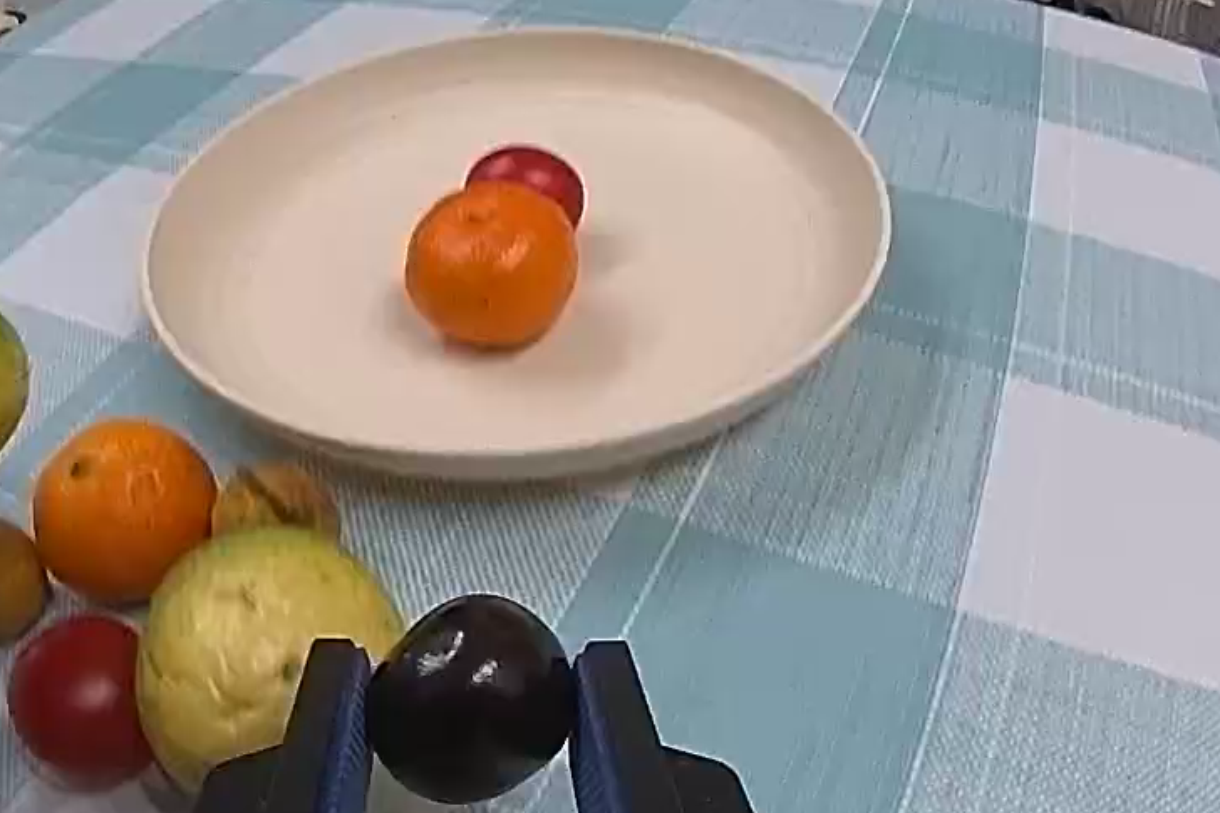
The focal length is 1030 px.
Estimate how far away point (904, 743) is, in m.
0.181
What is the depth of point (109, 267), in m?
0.328
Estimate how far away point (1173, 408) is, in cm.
23.1
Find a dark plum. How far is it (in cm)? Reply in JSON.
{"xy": [473, 699], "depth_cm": 11.7}
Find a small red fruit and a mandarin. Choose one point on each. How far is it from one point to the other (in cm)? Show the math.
Small red fruit: pixel (528, 171), depth ≈ 28.1 cm
Mandarin: pixel (490, 264), depth ≈ 24.7 cm
Gap across the image ≈ 3.4 cm
Depth gap = 28.1 - 24.7 = 3.4 cm
Total distance = √(gap across the image² + depth gap²) = √(3.4² + 3.4²) = 4.8 cm
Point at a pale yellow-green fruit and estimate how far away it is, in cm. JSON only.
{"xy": [260, 649], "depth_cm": 15.9}
